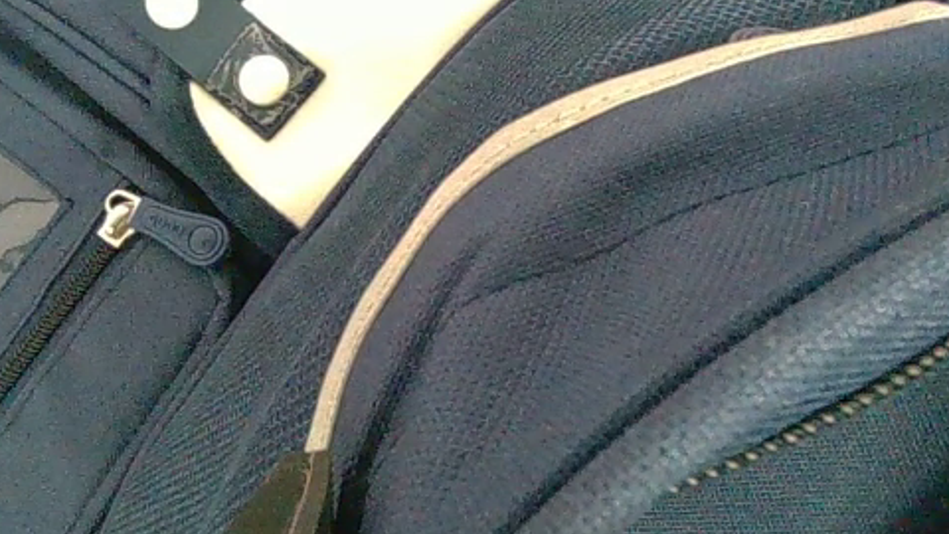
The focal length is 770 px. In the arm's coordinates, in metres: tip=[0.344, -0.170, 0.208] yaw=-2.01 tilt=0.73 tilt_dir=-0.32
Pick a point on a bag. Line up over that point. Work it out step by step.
Bag: at (362, 355)
Where the gripper would land: (380, 500)
Gap right in the picture ≈ -0.003 m
Gap up in the picture ≈ 0.018 m
Picture right, in the arm's axes = (cos(yaw), sin(yaw)) = (cos(-2.01), sin(-2.01)) = (-0.425, -0.905)
Picture up, in the arm's axes = (-sin(yaw), cos(yaw)) = (0.905, -0.425)
Move = gap right × picture right + gap up × picture up = -0.003 × (-0.425, -0.905) + 0.018 × (0.905, -0.425) = (0.018, -0.005) m
Goal = tip + move = (0.344, -0.170) + (0.018, -0.005) = (0.362, -0.175) m
Distance to move = √(0.018² + (-0.005)²) = 0.019 m
Lined up to begin with (within 0.02 m)? 0.019 < 0.02, so yes
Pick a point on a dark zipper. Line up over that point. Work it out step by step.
Dark zipper: at (194, 236)
Where the gripper would land: (380, 500)
Gap right in the picture ≈ -0.061 m
Gap up in the picture ≈ 0.062 m
Picture right, in the arm's axes = (cos(yaw), sin(yaw)) = (cos(-2.01), sin(-2.01)) = (-0.425, -0.905)
Picture up, in the arm's axes = (-sin(yaw), cos(yaw)) = (0.905, -0.425)
Move = gap right × picture right + gap up × picture up = -0.061 × (-0.425, -0.905) + 0.062 × (0.905, -0.425) = (0.082, 0.029) m
Goal = tip + move = (0.344, -0.170) + (0.082, 0.029) = (0.426, -0.141) m
Distance to move = √(0.082² + 0.029²) = 0.087 m
Lined up to begin with (within 0.02 m)? 0.087 ≥ 0.02, so no
